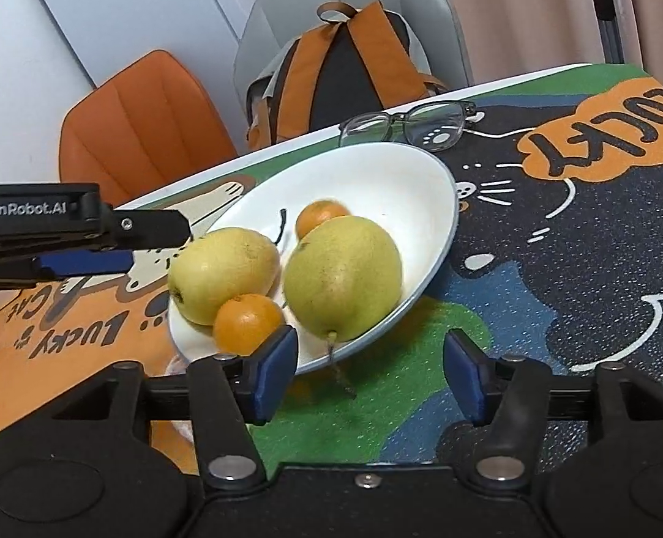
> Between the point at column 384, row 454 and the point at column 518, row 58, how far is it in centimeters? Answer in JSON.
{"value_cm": 150.3}
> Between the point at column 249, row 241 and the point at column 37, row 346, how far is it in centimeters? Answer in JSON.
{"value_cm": 36.8}
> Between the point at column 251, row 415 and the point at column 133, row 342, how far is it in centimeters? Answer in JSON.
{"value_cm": 31.9}
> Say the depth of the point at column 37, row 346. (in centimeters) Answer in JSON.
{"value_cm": 46.4}
